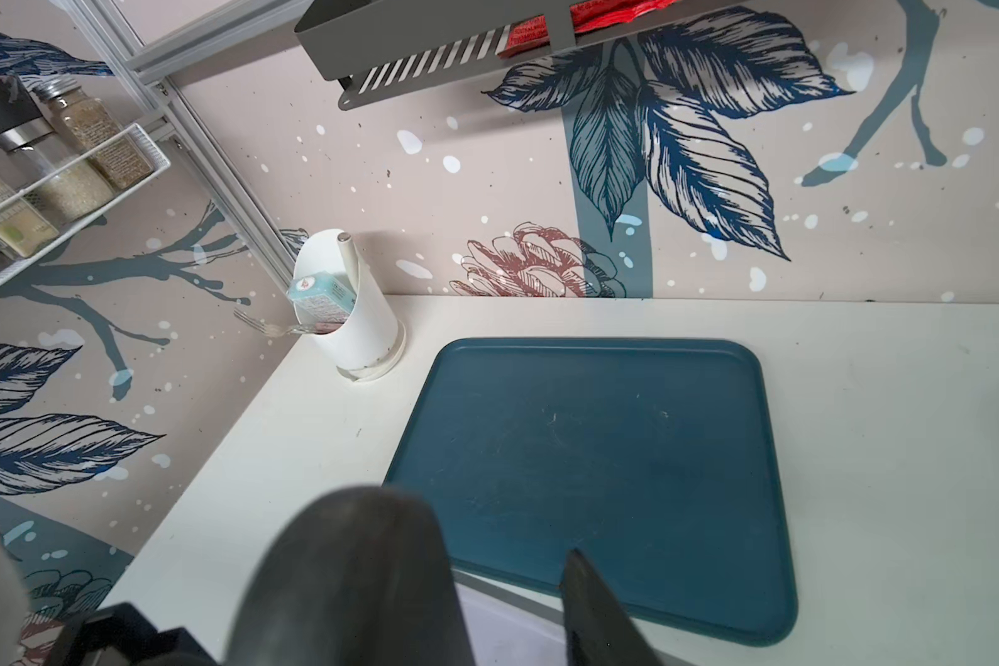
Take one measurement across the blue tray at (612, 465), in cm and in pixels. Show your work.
Actual size ≈ 38.4 cm
Edge pixels: (412, 413), (783, 504)
Size in pixels = √((783 - 412)² + (504 - 413)²) = 382 px
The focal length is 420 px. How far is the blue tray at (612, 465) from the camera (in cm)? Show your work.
Distance = focal length · actual size / size in pixels = 420 · 38.4 / 382 = 42.2 cm
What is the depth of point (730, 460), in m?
0.387
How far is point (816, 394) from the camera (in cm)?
40.5
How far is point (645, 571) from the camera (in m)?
0.353
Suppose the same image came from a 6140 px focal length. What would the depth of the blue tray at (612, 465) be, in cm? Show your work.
Distance = focal length · actual size / size in pixels = 6140 · 38.4 / 382 = 617.2 cm
